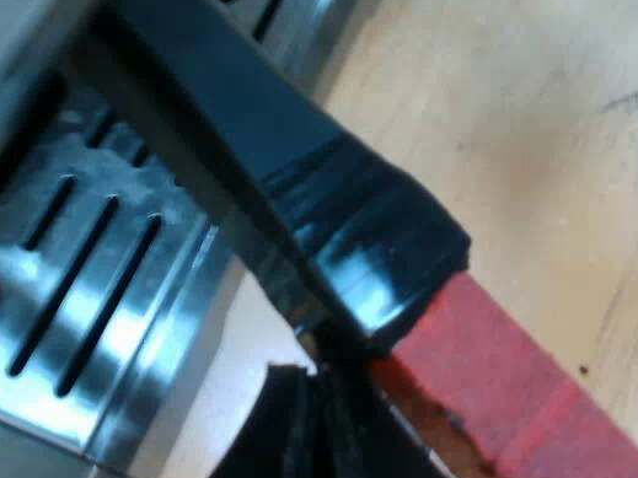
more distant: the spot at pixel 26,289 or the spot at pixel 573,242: The spot at pixel 573,242
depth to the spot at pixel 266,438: 3.5 inches
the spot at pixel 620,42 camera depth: 15.9 inches
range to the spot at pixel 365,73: 14.1 inches
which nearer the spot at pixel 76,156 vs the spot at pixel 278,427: The spot at pixel 278,427
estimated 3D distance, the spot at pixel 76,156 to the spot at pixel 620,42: 11.7 inches
